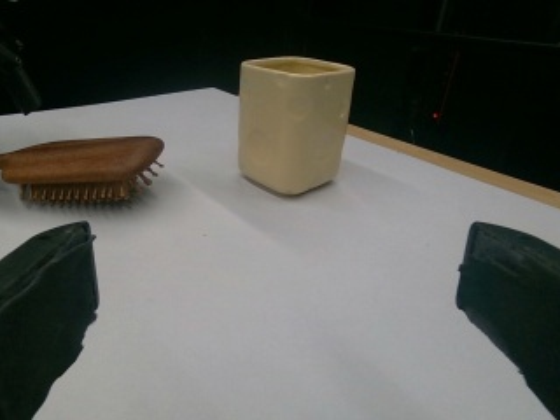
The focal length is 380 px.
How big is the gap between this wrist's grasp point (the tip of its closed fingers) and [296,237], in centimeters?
19.2

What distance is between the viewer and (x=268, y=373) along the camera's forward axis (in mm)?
193

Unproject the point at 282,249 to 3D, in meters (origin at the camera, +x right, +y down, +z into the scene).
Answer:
(0.001, 0.030, 0.288)

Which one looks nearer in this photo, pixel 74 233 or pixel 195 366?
pixel 74 233

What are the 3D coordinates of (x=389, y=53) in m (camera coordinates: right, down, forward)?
(0.433, -0.628, 1.565)

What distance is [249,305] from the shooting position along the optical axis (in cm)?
23.4

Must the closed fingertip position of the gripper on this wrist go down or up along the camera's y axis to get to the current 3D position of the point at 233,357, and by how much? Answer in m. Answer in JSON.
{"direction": "down", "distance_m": 0.072}

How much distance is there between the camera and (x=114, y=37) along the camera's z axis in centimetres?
94.3

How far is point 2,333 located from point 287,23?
1.540 meters

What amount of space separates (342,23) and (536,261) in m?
1.425

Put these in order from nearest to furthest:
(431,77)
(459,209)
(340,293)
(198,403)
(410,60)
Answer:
(198,403)
(340,293)
(459,209)
(410,60)
(431,77)

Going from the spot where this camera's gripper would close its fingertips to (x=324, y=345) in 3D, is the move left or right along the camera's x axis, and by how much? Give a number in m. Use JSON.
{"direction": "right", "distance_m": 0.026}

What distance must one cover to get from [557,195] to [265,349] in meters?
0.395

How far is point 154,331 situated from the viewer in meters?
0.208

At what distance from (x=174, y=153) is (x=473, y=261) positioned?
1.261 feet

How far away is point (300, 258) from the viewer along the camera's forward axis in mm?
280

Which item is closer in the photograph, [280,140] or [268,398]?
[268,398]

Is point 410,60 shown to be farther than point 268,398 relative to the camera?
Yes

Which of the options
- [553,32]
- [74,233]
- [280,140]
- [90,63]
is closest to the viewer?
[74,233]

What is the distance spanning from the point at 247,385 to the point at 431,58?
2.035 m

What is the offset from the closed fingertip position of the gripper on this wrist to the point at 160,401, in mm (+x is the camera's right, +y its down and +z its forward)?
(-54, 83, 60)

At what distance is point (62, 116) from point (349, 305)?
480 mm

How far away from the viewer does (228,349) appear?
0.204 meters

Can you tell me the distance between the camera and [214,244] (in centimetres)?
28.5

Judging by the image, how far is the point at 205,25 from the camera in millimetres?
1149

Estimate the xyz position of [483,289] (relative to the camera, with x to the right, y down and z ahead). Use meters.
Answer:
(0.046, 0.018, 0.090)

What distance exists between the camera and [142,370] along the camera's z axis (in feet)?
0.611
